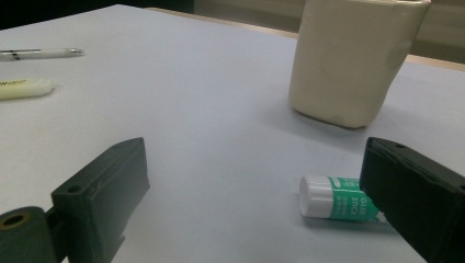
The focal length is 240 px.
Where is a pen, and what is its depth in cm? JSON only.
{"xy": [40, 53], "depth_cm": 33.5}
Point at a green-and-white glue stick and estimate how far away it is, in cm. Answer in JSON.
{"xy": [331, 199], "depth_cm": 13.7}
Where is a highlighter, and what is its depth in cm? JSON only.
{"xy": [24, 89], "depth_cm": 25.1}
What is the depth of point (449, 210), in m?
0.060
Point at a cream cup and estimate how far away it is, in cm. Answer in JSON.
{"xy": [352, 60], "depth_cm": 18.5}
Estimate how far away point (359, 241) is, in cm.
14.0
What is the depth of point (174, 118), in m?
0.231
